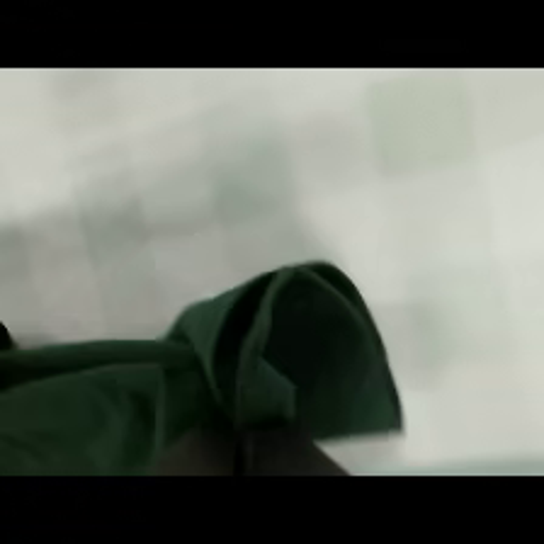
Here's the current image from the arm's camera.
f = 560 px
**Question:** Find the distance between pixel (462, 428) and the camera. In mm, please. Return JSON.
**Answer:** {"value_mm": 242}

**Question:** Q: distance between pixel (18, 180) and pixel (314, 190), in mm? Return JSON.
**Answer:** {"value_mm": 170}

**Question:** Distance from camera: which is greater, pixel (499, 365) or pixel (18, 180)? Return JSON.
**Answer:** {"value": "pixel (18, 180)"}

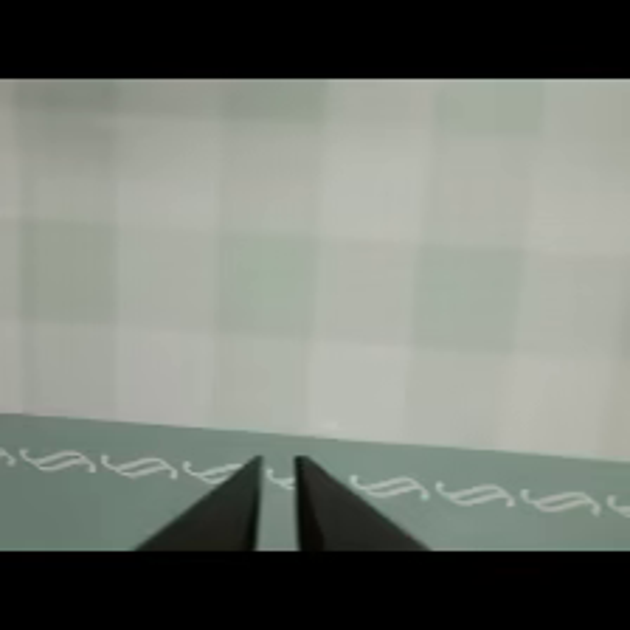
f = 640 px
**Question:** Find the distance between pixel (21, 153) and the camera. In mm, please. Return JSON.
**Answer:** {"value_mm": 255}

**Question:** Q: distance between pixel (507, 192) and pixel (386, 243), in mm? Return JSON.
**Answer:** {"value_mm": 49}

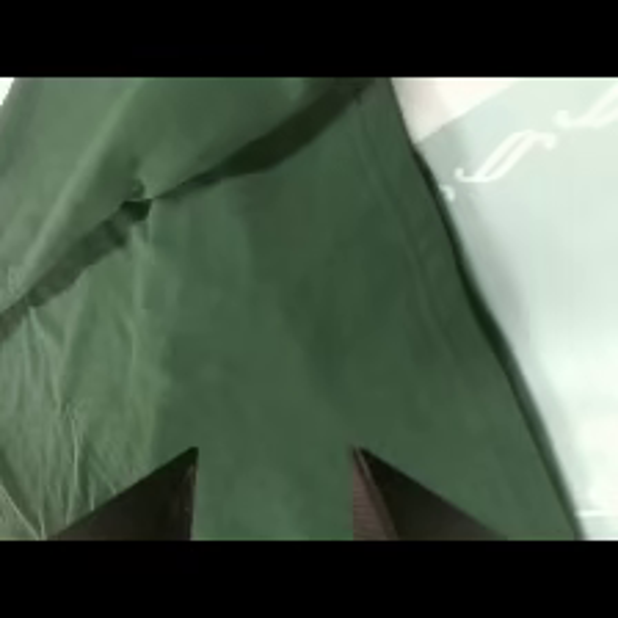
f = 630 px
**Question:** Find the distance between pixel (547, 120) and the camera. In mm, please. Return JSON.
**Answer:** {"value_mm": 186}

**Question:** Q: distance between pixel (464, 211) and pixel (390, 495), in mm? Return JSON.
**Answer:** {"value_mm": 105}

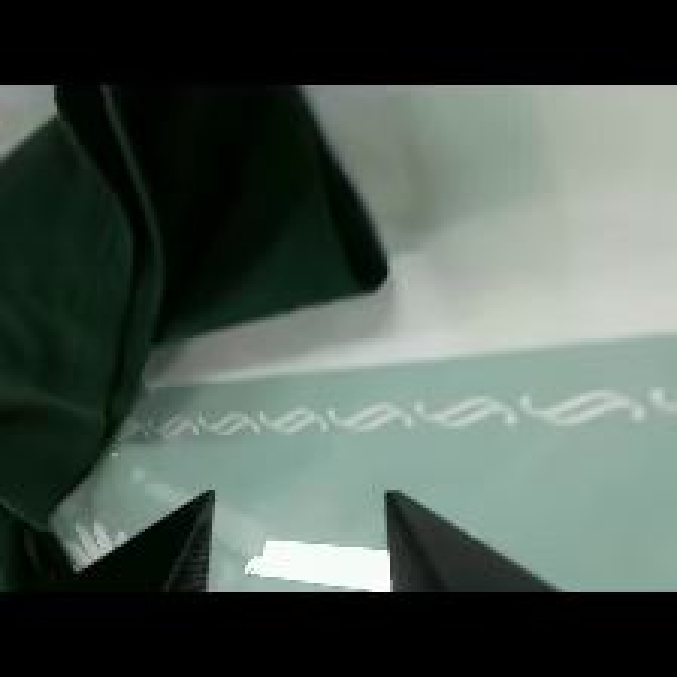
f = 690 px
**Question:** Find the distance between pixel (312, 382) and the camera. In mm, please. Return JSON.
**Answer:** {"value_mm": 251}

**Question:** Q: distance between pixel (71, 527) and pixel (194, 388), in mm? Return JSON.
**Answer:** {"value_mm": 162}

